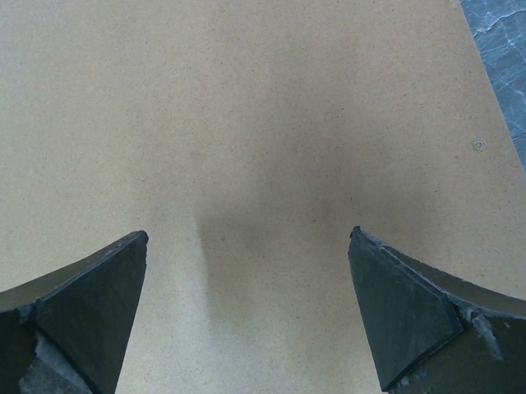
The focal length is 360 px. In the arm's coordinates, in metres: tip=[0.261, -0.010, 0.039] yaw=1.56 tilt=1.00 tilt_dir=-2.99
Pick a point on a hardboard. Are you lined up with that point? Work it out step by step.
Hardboard: at (238, 126)
Spot straight below the gripper: (261, 237)
Gap right in the image ≈ -0.012 m
Gap up in the image ≈ 0.057 m
Image right, in the arm's axes = (cos(yaw), sin(yaw)) = (cos(1.56), sin(1.56)) = (0.011, 1.000)
Image up, in the arm's axes = (-sin(yaw), cos(yaw)) = (-1.000, 0.011)
Move = gap right × image right + gap up × image up = -0.012 × (0.011, 1.000) + 0.057 × (-1.000, 0.011) = (-0.057, -0.011) m
Goal = tip + move = (0.261, -0.010) + (-0.057, -0.011) = (0.204, -0.021) m
Length of the move = √((-0.057)² + (-0.011)²) = 0.058 m
Lined up (within 0.02 m)? 0.058 ≥ 0.02, so no
